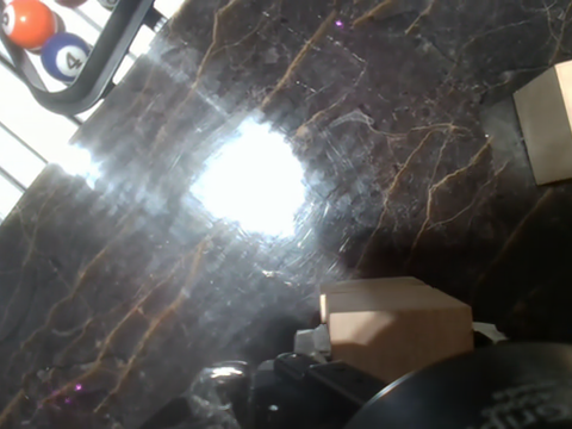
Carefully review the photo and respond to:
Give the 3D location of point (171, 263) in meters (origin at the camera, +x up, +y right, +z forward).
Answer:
(-0.026, -0.061, 0.287)

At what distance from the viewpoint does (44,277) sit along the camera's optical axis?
11.37 inches

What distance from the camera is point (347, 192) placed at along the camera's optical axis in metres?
0.28

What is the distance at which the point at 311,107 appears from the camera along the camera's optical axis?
11.29 inches

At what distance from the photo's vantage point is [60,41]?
0.904 ft

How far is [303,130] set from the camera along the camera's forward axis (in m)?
0.29

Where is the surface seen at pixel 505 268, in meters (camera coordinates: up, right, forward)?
(-0.029, 0.116, 0.283)

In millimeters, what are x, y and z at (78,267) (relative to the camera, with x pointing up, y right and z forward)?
(-28, -110, 288)

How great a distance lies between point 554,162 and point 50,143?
10.18 inches

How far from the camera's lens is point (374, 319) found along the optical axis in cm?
18.6

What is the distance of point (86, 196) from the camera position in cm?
28.9

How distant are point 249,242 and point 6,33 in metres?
0.16

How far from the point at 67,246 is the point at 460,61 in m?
0.23

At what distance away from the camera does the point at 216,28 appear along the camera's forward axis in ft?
0.95

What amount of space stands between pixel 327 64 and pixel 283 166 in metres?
0.06

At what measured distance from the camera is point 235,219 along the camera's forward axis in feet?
0.94

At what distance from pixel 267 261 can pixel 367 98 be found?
4.00 inches

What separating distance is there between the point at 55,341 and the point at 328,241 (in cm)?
15.3
